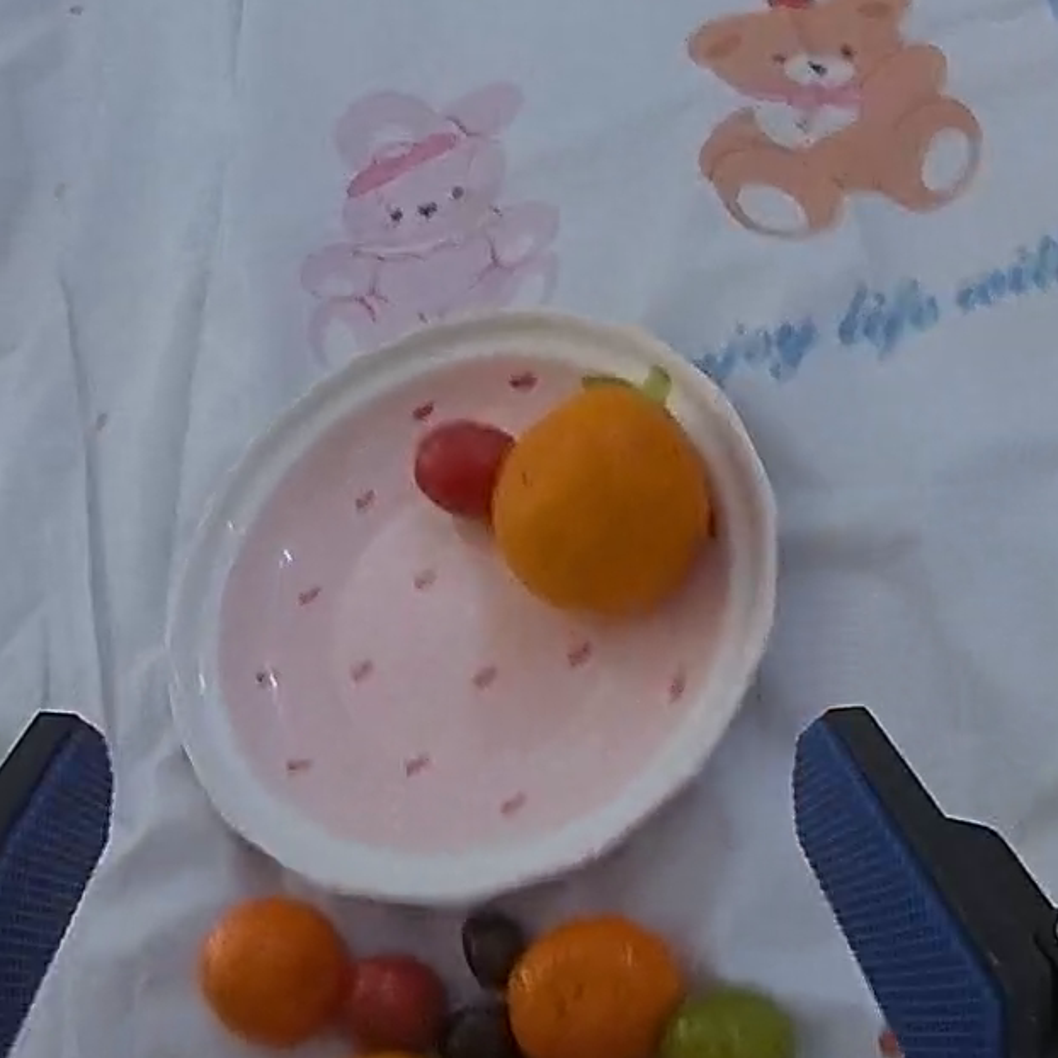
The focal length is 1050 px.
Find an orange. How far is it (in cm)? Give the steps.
Position in the image: (601, 495)
Edges: (533, 422), (678, 596)
Size in the image = √((678 - 533)² + (596 - 422)²) = 226 px
Real size ≈ 6.3 cm
Distance from the camera = focal length · real size / size in the image = 1050 · 6.3 / 226 = 29.3 cm
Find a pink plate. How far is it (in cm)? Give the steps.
Position in the image: (325, 781)
Edges: (235, 830), (717, 388)
Size in the image = √((717 - 235)² + (830 - 388)²) = 654 px
Real size ≈ 19.6 cm
Distance from the camera = focal length · real size / size in the image = 1050 · 19.6 / 654 = 31.5 cm
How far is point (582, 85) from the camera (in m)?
0.42
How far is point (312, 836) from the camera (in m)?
0.29
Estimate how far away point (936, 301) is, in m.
0.30
